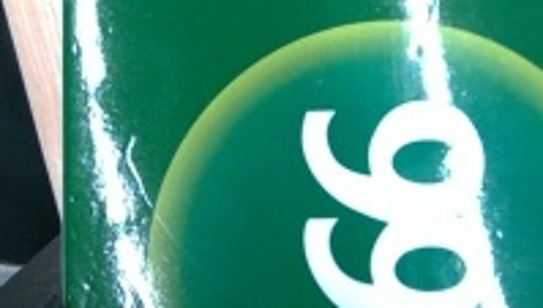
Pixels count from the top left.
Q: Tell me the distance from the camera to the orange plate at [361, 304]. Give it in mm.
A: I can't tell, because I don't see any orange plate.
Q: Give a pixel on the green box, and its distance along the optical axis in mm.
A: [394, 219], 66 millimeters
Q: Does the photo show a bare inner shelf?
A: No
